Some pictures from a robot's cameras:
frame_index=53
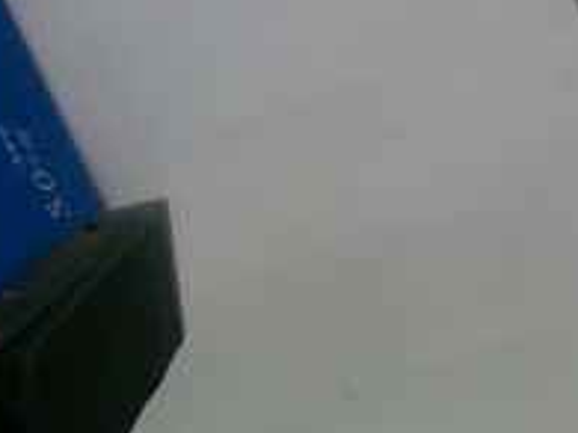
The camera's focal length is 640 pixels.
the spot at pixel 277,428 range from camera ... 25.6 centimetres.
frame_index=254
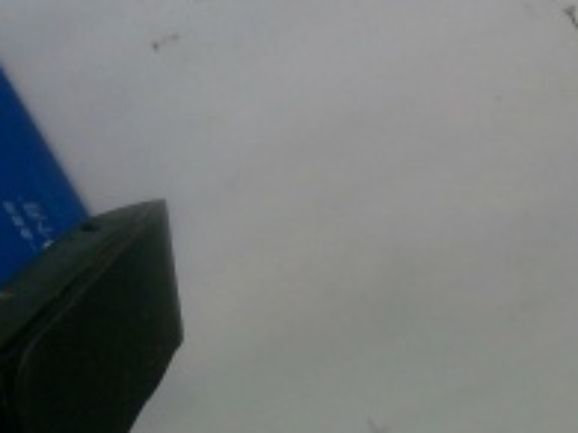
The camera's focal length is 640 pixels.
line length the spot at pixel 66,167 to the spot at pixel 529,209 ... 17.0 centimetres.
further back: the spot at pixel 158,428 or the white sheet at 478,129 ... The spot at pixel 158,428.
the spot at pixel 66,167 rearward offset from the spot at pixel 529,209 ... 3.8 centimetres.
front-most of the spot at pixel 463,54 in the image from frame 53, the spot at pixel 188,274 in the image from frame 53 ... The spot at pixel 463,54 in the image from frame 53.
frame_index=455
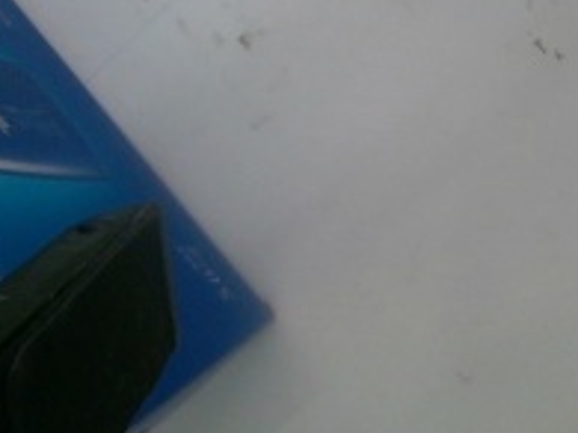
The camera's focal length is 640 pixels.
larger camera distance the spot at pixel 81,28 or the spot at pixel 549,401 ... The spot at pixel 81,28.
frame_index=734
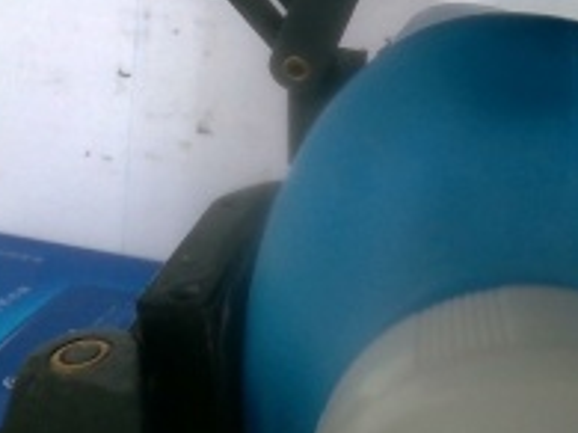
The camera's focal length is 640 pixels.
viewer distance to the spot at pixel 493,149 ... 6.6 centimetres.
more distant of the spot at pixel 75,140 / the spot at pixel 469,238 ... The spot at pixel 75,140.
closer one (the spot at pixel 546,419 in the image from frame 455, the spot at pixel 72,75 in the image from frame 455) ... The spot at pixel 546,419 in the image from frame 455.
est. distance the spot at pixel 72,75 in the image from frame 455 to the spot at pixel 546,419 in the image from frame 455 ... 29.3 centimetres.
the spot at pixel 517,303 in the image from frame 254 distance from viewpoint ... 22.2 centimetres.
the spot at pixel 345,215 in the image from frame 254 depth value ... 23.1 centimetres.
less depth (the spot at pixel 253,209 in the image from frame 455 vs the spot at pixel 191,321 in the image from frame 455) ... The spot at pixel 191,321 in the image from frame 455.
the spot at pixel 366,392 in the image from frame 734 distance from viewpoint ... 5.5 centimetres.
